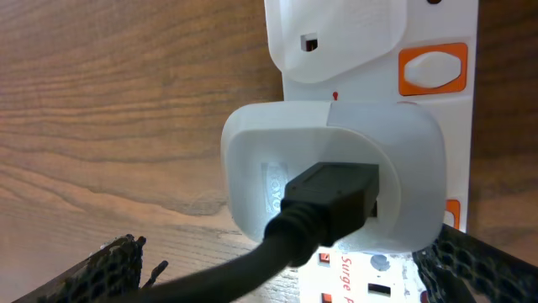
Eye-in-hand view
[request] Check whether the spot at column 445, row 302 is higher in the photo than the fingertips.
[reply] nope
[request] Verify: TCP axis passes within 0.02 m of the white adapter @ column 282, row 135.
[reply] nope
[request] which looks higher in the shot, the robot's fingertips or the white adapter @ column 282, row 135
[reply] the white adapter @ column 282, row 135
